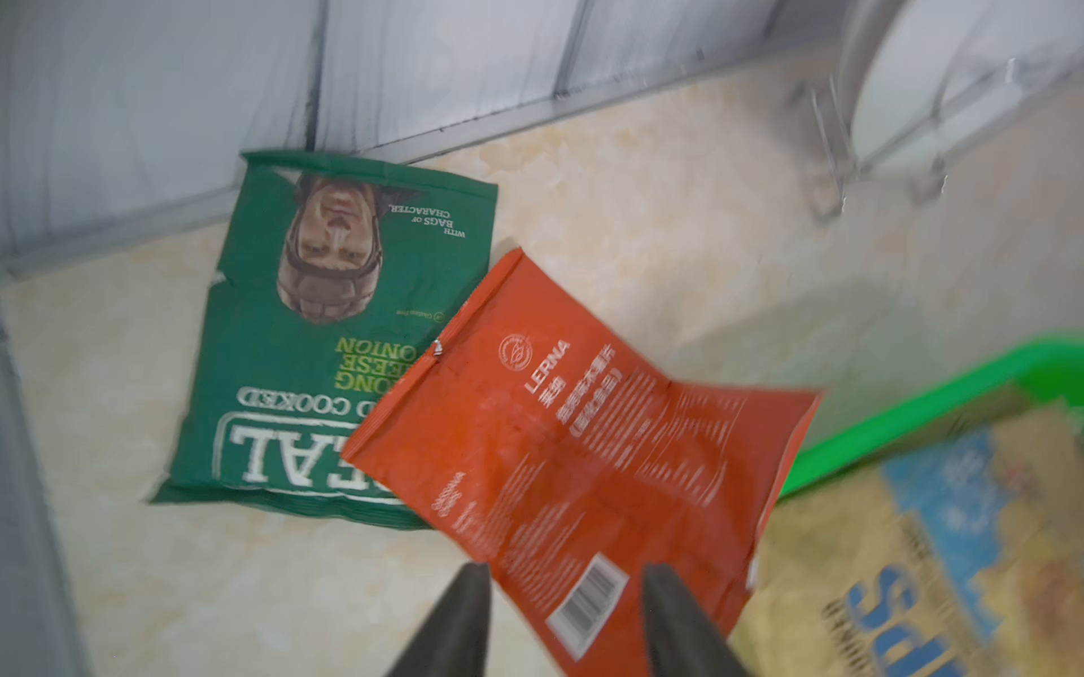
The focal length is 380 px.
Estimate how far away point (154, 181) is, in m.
0.266
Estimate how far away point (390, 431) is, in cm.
26.5
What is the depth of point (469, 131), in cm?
32.3
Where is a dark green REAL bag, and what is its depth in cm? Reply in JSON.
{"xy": [355, 259], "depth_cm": 28.7}
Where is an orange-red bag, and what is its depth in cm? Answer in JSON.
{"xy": [517, 396], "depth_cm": 28.9}
